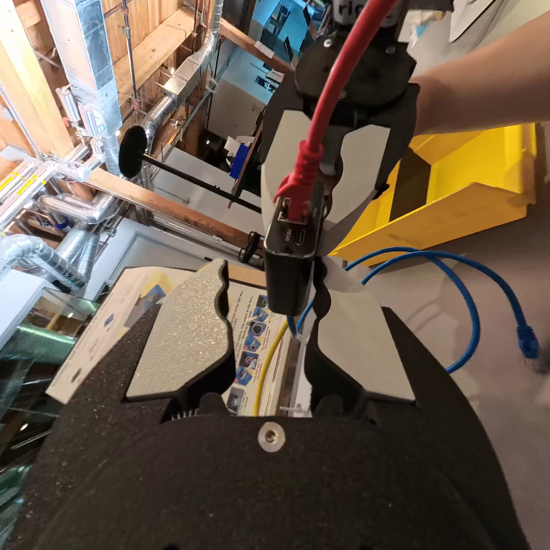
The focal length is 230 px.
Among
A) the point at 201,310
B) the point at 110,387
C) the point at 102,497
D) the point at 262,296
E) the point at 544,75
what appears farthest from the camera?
the point at 262,296

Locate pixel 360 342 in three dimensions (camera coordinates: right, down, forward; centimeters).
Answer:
(2.8, 2.2, 7.6)

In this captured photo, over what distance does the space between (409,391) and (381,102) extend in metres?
0.161

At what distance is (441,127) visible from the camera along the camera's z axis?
22.4 centimetres

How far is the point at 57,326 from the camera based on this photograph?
4.295m

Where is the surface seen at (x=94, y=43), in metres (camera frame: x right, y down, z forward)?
(-1.543, -1.981, 1.971)

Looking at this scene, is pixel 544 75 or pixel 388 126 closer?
pixel 388 126

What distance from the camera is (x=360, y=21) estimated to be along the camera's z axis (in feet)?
0.199

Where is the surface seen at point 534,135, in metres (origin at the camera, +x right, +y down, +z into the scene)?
(0.313, -0.169, 0.278)

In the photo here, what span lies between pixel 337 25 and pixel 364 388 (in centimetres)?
21.5

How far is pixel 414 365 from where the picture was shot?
0.226 ft

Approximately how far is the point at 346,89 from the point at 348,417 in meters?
0.179

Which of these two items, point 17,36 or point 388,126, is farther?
point 17,36

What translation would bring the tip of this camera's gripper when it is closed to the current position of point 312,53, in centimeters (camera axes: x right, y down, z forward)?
(2.6, -14.0, 1.1)

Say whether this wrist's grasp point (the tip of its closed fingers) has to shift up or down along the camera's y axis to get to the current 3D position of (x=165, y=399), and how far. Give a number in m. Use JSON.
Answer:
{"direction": "down", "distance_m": 0.041}

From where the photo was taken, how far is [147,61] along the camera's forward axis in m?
3.731

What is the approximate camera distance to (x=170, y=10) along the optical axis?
13.913 ft

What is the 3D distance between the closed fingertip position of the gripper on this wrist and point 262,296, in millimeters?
335

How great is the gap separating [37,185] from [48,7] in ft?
4.571

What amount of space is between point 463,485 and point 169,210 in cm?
334.3

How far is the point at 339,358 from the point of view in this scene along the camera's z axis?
7.1 cm

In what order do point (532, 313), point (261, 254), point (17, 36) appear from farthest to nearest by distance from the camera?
point (261, 254)
point (17, 36)
point (532, 313)

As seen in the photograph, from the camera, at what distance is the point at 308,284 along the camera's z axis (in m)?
0.116

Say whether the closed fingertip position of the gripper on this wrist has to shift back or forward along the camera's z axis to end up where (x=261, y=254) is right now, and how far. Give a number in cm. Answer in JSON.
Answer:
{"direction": "forward", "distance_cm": 296.2}

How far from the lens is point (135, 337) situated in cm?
7.6

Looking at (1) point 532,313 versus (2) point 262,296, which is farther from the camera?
(2) point 262,296

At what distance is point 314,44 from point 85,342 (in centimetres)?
60.0
